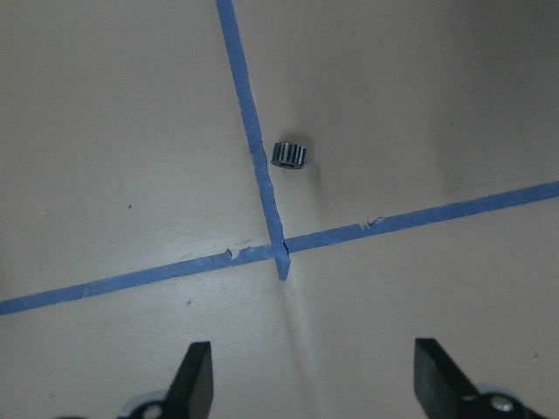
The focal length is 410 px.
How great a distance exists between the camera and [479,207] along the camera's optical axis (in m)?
0.262

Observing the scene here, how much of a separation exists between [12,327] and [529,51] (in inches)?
15.57

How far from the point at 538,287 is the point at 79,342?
12.57 inches

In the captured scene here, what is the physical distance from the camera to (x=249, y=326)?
0.928 ft

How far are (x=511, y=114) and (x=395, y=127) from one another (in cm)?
7.2

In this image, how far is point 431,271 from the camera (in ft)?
0.884

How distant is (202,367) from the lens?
0.131 metres

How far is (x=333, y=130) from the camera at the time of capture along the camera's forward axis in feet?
0.853

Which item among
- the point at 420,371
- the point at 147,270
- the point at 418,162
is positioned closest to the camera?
the point at 420,371

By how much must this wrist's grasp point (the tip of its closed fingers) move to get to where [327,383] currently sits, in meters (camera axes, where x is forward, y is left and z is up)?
(0.125, -0.021, -0.065)

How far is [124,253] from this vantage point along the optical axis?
281mm

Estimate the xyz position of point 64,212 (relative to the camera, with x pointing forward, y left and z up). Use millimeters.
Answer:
(279, 149, -2)

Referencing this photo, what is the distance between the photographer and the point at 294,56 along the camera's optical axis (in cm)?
25.5

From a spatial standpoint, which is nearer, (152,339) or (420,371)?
(420,371)

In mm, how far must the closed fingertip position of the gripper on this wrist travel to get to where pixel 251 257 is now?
122

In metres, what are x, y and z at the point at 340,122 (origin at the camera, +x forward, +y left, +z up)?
(0.259, -0.037, 0.055)

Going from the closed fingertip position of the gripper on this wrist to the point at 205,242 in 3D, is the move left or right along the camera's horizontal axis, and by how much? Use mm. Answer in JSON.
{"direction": "left", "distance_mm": 63}

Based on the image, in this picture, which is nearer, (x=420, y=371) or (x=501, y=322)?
(x=420, y=371)

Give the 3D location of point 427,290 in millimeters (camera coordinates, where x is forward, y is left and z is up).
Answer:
(272, -98, -54)

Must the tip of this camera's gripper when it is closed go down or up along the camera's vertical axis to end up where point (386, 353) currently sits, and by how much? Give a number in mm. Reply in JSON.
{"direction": "down", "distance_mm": 41}

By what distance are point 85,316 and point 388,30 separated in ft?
0.919

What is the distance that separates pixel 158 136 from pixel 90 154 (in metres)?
0.049

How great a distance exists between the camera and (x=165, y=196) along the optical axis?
0.896ft

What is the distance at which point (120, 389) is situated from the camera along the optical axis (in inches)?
11.67

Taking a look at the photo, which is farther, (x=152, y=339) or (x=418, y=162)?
(x=152, y=339)

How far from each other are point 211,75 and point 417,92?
0.426 feet

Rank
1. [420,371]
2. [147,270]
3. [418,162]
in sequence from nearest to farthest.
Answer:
[420,371] < [418,162] < [147,270]
